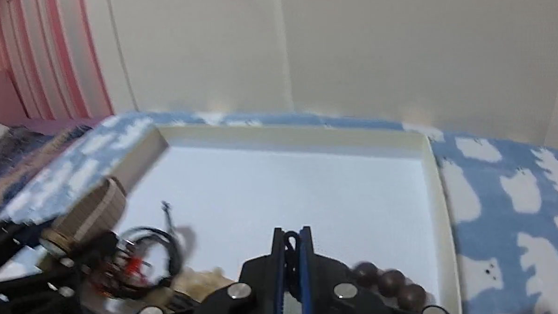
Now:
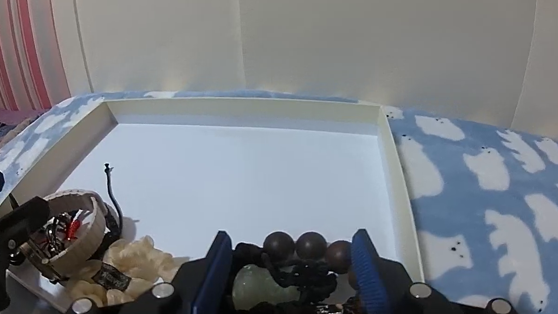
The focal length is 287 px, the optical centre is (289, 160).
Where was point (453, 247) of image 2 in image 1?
[487, 270]
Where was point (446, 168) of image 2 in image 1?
[484, 191]
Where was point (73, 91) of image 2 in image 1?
[115, 105]
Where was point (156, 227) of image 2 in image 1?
[219, 254]
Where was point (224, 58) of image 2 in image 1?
[271, 81]
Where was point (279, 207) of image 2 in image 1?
[334, 235]
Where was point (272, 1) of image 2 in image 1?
[316, 27]
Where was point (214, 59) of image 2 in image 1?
[261, 82]
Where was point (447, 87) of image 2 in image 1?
[484, 107]
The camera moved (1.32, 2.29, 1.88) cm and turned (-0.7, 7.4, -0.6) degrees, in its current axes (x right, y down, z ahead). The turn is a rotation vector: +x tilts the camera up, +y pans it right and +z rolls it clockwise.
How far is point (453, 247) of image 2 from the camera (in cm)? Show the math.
In image 1: (487, 270)
Lens distortion: too large to triangulate
Depth ≈ 17.3 cm
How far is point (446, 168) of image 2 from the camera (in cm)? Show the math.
In image 1: (484, 191)
Lens distortion: too large to triangulate
Depth ≈ 24.2 cm
